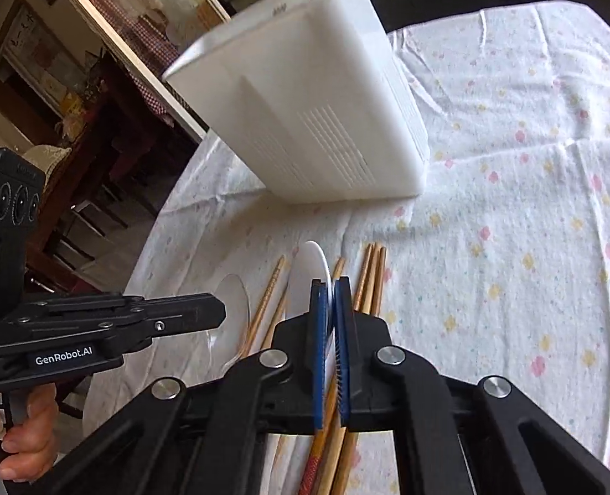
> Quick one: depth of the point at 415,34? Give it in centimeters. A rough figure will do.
It's 36 centimeters away.
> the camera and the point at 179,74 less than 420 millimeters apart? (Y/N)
Y.
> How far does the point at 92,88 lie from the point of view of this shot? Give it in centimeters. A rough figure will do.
The depth is 178 centimeters.
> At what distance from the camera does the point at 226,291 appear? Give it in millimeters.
Roughly 292 millimeters from the viewpoint.
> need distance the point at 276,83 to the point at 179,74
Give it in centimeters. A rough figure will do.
They're about 7 centimeters apart.
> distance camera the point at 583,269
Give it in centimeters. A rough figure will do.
It's about 14 centimeters away.
